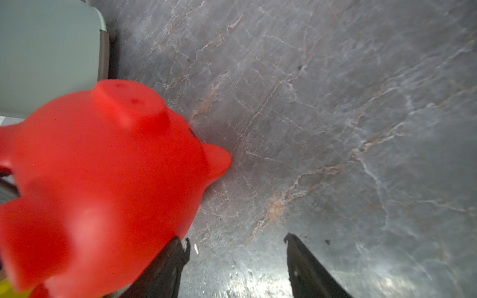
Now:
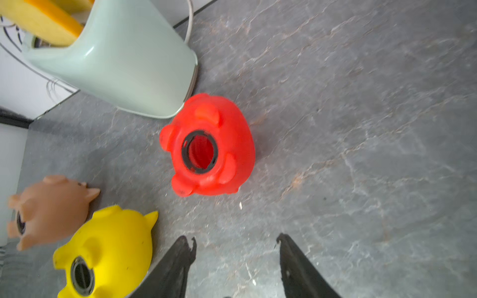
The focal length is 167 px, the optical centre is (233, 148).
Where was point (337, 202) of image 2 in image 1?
[352, 249]
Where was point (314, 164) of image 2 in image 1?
[302, 176]
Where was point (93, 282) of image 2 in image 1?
out of view
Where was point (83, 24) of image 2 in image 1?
out of view
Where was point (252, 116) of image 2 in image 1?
[194, 101]
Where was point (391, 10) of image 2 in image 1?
out of view
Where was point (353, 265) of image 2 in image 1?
out of view
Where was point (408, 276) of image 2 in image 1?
out of view
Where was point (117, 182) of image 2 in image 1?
hidden
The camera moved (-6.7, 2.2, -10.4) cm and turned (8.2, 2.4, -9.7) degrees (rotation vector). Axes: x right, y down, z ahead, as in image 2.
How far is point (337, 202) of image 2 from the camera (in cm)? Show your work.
In image 1: (352, 249)
Lens distortion: small, but non-square pixels can throw off triangulation
Depth by eye: about 19.8 cm
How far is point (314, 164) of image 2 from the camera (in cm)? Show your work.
In image 1: (302, 176)
Lens distortion: small
Without the rotation = (302, 176) rotated by (-8.2, -2.4, 9.7) degrees = (289, 212)
Shift in y = 212 - 164 = 48 px
Pixels from centre = 212 - 148 = 64 px
Depth = (focal length * move down - pixels from centre * move ahead) / shift = (167 * 2.2 - 64 * (-10.4)) / 48 = (367.4 - (-665.6)) / 48 = 1033 / 48 = 21.5 cm
